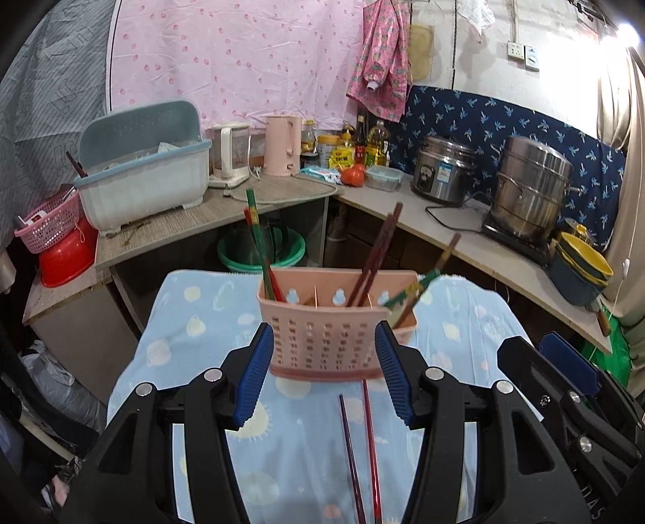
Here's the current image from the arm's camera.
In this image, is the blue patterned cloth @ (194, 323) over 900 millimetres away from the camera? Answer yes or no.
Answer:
no
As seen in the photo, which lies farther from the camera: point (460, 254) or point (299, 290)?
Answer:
point (460, 254)
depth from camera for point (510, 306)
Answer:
621 millimetres
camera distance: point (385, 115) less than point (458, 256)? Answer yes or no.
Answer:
no
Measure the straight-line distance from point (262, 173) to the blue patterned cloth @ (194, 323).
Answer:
750 millimetres
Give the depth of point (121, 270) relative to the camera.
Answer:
496 millimetres
